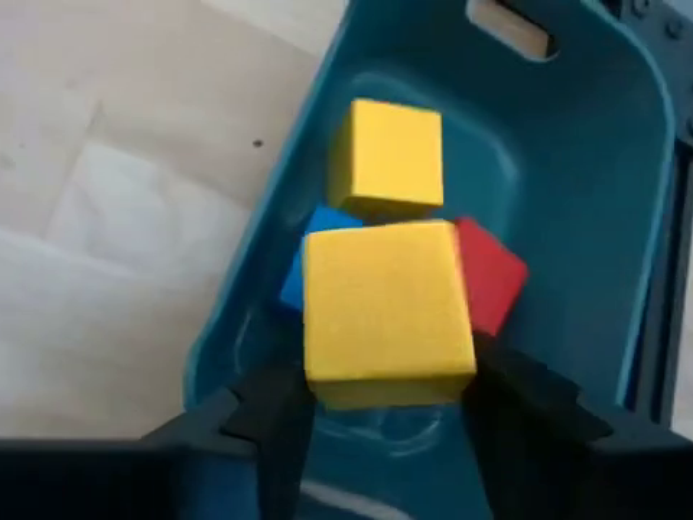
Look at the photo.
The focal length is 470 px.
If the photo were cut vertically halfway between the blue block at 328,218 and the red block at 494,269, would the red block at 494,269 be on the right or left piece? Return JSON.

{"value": "right"}

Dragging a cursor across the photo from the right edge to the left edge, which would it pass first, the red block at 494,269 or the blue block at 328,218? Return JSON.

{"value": "the red block"}

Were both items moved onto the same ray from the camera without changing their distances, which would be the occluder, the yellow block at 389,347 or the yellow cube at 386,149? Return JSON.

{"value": "the yellow block"}

